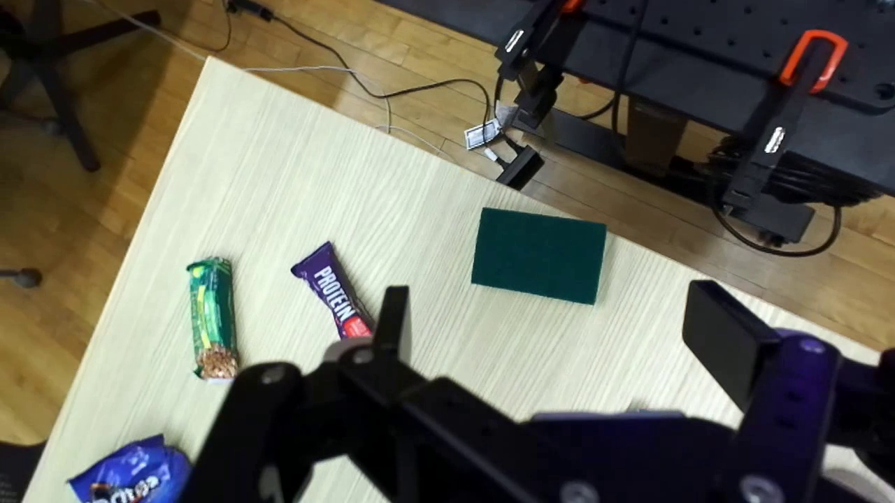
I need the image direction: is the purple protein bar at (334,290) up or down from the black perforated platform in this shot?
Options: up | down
down
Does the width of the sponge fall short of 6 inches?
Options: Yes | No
Yes
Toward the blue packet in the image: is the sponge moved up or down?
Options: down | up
down
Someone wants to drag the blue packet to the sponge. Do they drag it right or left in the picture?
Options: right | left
right
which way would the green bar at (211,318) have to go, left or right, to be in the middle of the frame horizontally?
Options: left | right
right
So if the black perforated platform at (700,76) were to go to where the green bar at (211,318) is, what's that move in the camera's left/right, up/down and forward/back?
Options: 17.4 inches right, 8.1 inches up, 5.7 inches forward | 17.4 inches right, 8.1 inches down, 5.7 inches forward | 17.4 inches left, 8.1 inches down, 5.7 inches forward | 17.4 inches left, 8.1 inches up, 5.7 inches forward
17.4 inches left, 8.1 inches down, 5.7 inches forward
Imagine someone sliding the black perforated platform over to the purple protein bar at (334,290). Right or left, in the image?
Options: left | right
left
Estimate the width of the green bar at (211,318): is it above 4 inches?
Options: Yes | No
No
